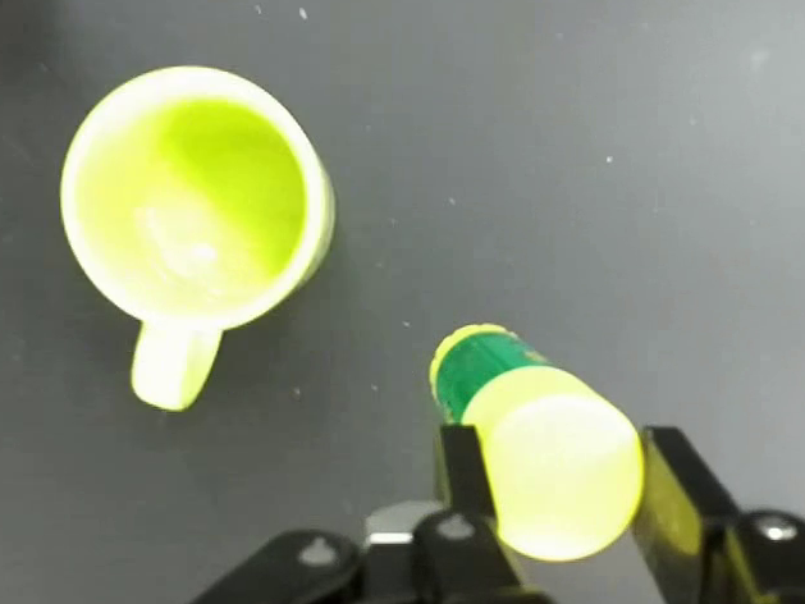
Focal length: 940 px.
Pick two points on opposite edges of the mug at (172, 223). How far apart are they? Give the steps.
Actual size ≈ 8.7 cm
Edge pixels: (105, 295), (282, 106)
Size in the image = √((282 − 105)² + (295 − 106)²) = 259 px
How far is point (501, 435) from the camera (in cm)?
16.7
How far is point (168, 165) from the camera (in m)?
0.39
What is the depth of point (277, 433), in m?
0.42
